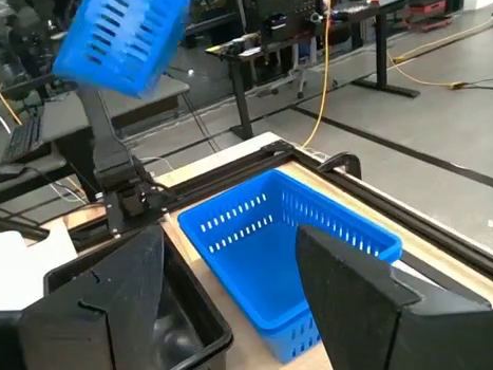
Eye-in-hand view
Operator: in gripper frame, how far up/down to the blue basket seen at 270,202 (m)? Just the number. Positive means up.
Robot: -0.094
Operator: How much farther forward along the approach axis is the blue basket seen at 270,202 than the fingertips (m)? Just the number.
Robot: 0.236
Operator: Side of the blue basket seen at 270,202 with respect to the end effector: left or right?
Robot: right
